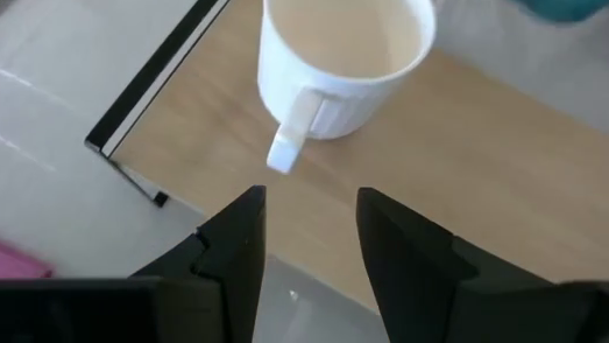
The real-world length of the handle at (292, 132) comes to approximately 4 centimetres.
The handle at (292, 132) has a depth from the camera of 17 centimetres.
